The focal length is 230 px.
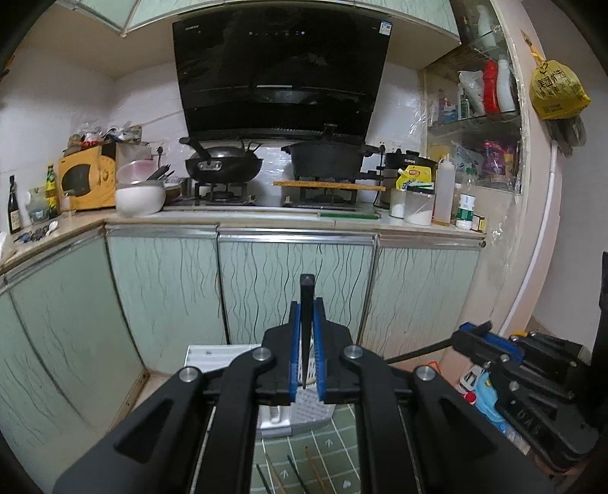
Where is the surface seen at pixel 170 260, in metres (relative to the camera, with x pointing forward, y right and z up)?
(0.635, -0.409, -0.025)

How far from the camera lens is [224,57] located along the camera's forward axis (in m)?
0.675

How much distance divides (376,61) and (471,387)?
1334 mm

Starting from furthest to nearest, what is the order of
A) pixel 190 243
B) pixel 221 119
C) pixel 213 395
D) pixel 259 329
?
pixel 221 119, pixel 259 329, pixel 190 243, pixel 213 395

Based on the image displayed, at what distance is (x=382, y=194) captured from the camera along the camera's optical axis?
1014 millimetres

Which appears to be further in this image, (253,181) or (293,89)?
(253,181)

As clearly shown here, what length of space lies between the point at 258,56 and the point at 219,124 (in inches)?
15.38

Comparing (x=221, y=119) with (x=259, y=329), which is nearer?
(x=259, y=329)

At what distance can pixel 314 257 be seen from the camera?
0.653m

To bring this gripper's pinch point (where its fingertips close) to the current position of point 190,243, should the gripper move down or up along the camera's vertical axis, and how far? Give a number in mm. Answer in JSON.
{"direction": "up", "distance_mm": 61}

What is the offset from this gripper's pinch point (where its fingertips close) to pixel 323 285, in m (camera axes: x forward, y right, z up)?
(0.550, 0.056, -0.063)

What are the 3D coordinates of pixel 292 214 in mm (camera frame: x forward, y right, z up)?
(670, -33, 110)

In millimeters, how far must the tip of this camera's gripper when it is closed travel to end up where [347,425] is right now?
405

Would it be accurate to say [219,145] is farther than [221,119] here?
Yes

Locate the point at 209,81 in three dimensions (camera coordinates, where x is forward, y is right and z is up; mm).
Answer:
(756, -412, 744)

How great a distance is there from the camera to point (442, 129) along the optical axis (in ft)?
2.940

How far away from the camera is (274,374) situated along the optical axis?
0.239 ft

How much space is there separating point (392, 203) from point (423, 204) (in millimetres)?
125

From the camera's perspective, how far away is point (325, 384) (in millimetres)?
66

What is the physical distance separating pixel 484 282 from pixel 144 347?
1345 millimetres

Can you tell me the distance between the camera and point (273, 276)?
0.667 meters

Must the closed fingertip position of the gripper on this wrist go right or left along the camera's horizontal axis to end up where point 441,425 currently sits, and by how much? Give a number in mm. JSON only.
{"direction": "right", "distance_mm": 37}

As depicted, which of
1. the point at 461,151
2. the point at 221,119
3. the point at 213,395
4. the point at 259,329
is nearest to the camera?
the point at 213,395

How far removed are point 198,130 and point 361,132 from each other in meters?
0.800

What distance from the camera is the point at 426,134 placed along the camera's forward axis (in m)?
1.040

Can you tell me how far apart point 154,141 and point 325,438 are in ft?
4.856

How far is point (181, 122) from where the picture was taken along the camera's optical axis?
3.270ft
